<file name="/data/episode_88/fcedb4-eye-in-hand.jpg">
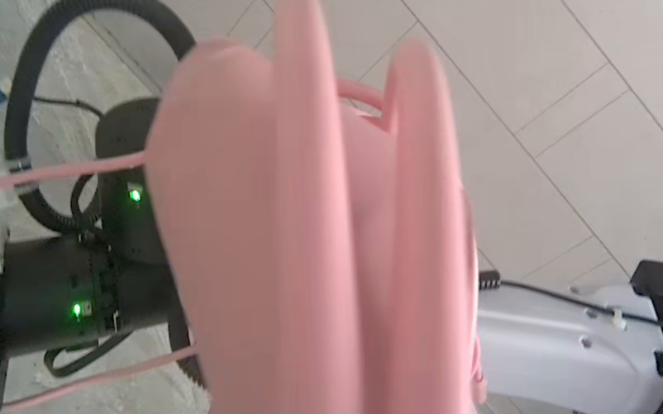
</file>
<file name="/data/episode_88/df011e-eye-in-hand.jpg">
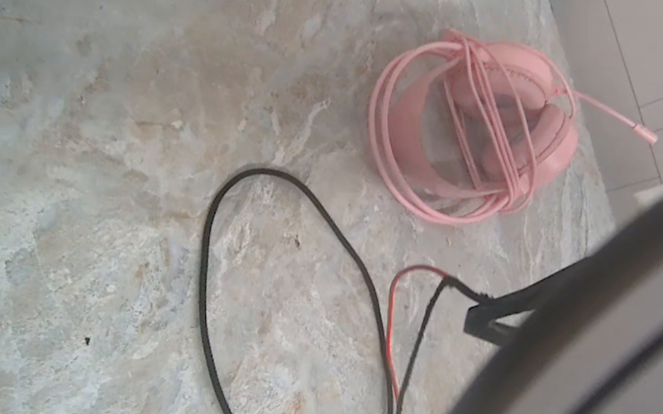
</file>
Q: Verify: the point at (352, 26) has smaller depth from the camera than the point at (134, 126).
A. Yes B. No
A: B
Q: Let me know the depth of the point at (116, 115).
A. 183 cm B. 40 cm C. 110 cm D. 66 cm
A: B
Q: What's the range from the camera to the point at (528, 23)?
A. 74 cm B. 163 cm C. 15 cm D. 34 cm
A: A
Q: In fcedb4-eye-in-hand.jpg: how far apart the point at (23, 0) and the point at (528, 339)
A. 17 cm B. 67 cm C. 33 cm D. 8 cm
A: B
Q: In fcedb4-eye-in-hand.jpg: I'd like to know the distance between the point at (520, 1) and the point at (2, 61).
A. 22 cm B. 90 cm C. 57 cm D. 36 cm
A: C
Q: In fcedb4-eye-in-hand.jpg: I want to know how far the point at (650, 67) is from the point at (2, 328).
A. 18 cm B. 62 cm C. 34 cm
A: B
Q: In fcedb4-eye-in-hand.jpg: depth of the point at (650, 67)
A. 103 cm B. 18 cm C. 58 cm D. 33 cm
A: C
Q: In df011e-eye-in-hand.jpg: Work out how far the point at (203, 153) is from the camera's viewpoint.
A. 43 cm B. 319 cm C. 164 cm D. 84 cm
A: A
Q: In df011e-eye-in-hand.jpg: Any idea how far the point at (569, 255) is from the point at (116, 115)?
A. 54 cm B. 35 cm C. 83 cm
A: A
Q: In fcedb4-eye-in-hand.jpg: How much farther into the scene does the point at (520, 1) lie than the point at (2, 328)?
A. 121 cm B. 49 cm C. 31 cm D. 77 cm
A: C
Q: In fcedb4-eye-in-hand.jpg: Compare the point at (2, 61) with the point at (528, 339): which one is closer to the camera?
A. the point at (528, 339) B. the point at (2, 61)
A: A
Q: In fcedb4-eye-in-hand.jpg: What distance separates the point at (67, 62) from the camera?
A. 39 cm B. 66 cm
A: B
